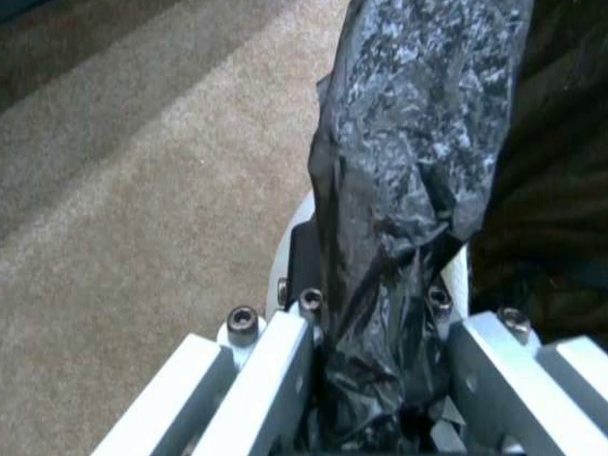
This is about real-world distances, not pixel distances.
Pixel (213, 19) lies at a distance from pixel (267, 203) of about 28.7 cm.
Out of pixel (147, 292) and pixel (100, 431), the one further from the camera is pixel (147, 292).
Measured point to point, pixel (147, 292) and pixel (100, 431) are 11.3 cm apart.
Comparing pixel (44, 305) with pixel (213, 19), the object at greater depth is pixel (213, 19).
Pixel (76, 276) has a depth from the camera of 40.7 cm.
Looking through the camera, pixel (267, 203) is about 49.0 cm away.
